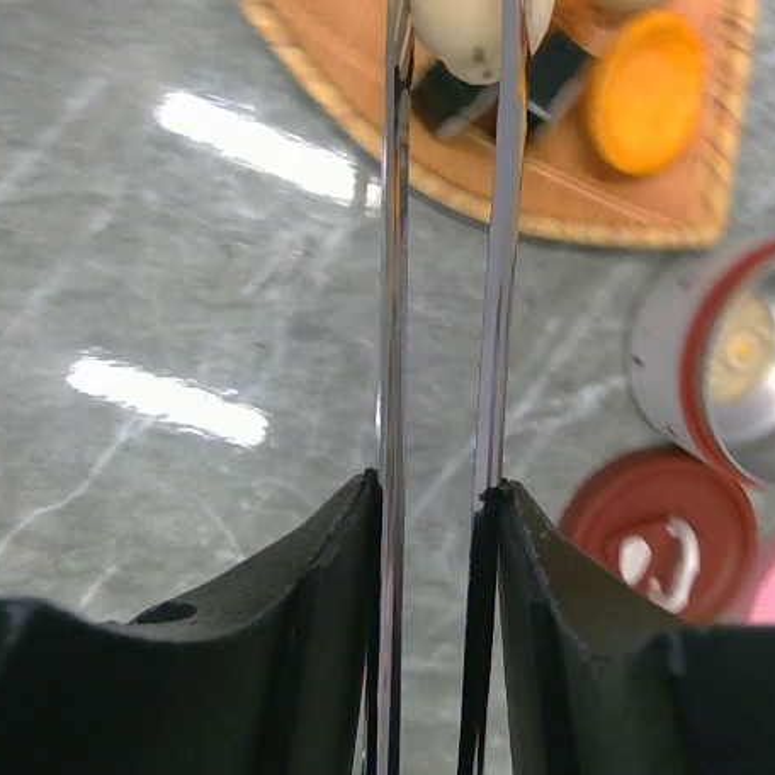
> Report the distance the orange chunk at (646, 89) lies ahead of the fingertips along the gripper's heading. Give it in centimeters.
20.0
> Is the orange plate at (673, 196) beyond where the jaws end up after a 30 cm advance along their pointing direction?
No.
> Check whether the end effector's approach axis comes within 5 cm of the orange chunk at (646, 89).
No.
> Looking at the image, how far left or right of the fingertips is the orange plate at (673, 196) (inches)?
right: 3.8
